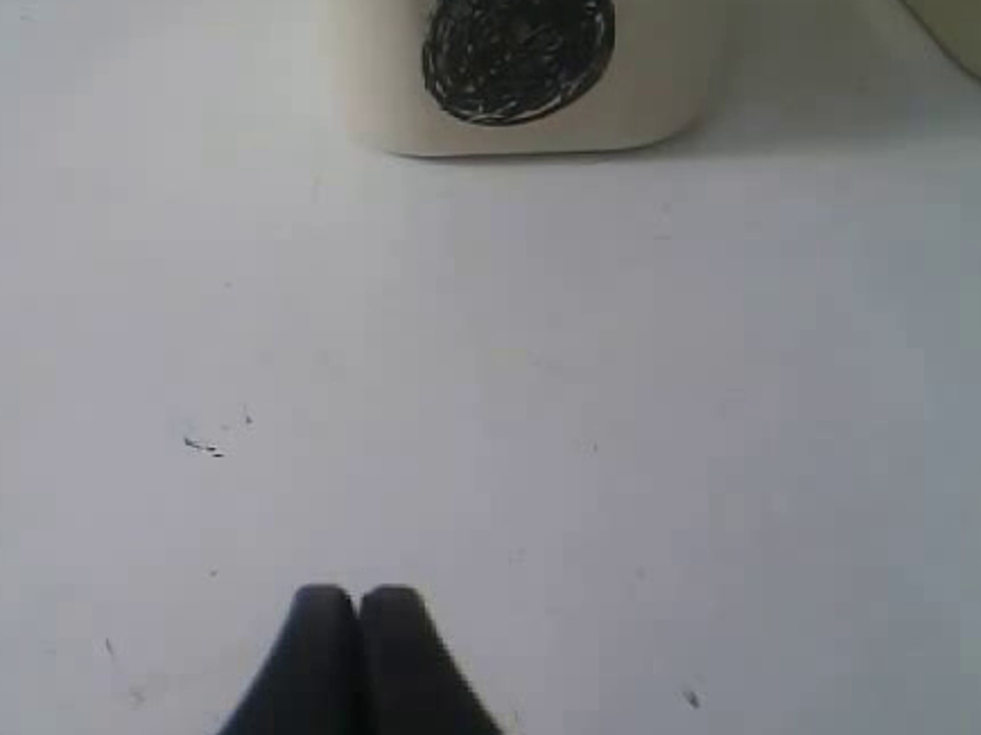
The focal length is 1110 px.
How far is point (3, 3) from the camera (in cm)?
52.1
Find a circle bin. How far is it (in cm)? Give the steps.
Position in the image: (527, 82)
Endpoints: (317, 16), (728, 16)
Apparent size = 728 − 317 = 411 px
Real size ≈ 13.5 cm
Distance = focal length × real size / apparent size = 1110 × 13.5 / 411 = 36.5 cm
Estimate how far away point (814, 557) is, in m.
0.27
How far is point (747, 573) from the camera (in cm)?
26.3
